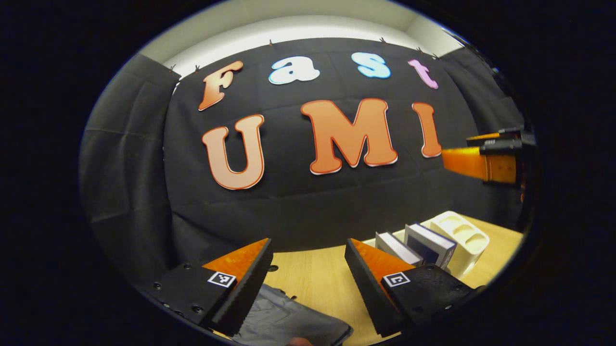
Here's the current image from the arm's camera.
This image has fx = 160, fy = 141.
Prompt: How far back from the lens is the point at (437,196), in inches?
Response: 10.3

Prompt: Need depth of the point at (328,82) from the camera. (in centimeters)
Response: 23.9

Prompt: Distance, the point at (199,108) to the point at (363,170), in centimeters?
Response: 39.2

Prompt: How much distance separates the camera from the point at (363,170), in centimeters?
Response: 25.3

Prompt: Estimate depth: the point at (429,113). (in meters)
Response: 0.239

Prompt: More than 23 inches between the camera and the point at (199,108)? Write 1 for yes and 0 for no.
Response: 0

